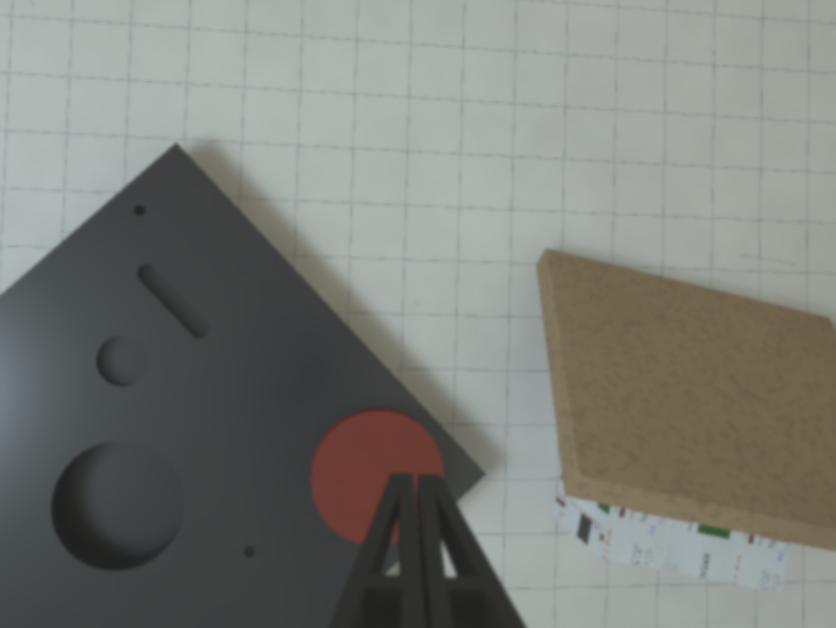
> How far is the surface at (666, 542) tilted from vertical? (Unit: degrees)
90°.
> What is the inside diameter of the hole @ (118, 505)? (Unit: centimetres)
4.9 centimetres.
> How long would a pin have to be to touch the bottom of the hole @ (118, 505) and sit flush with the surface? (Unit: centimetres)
1.5 centimetres.
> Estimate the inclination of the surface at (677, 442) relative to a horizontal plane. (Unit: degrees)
47°.
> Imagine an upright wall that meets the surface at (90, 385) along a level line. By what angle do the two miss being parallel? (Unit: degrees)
90°.
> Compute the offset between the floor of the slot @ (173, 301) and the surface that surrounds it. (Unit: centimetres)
0.5 centimetres.
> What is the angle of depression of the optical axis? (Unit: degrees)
81°.
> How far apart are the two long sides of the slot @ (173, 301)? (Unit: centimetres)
0.7 centimetres.
